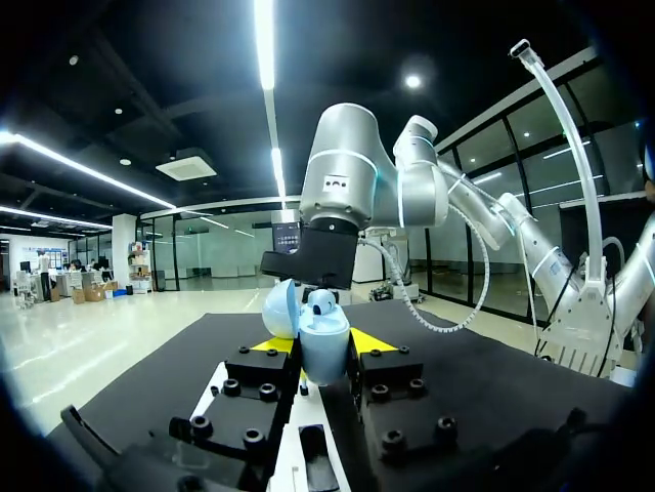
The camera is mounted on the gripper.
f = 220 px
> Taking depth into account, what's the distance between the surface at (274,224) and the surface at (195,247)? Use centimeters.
Roughly 227.5 centimeters
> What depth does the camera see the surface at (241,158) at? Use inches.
Roughly 131.6 inches
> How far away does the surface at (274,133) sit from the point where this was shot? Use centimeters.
Roughly 249.5 centimeters
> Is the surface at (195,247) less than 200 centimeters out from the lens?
No
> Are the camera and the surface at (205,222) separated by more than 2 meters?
Yes
